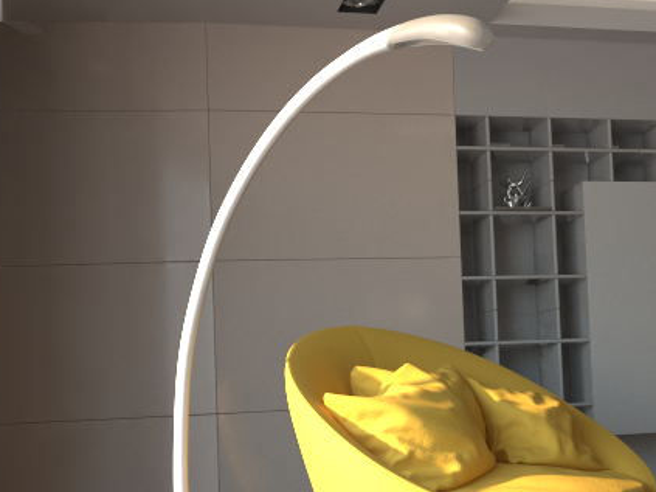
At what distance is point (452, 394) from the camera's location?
4720 mm

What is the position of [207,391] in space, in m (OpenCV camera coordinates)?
(-0.53, 0.66, 6.41)

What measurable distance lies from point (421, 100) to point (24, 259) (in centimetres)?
194

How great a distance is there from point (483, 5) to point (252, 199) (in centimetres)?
139

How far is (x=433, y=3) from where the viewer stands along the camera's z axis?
20.6ft

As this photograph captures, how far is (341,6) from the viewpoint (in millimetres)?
6427

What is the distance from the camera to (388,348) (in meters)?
5.26

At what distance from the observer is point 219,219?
176 inches

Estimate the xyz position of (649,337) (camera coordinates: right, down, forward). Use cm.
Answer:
(160, 46, 673)

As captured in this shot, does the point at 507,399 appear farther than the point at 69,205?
No

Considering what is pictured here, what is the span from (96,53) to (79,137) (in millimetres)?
392

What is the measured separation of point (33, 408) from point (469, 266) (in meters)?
2.17

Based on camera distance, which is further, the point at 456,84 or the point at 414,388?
the point at 456,84

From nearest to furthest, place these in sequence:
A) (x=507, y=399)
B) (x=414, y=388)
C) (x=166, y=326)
(x=414, y=388) → (x=507, y=399) → (x=166, y=326)

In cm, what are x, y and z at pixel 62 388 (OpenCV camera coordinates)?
(-115, 64, 643)

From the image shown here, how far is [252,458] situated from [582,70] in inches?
98.5

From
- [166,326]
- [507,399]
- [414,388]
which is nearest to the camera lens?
[414,388]

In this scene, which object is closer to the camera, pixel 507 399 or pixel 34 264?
pixel 507 399

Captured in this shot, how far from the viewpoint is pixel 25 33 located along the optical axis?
6623 mm

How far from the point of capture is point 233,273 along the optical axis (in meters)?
6.49

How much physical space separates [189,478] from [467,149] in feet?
6.63

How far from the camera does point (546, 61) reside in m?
6.83

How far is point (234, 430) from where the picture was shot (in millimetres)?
6401
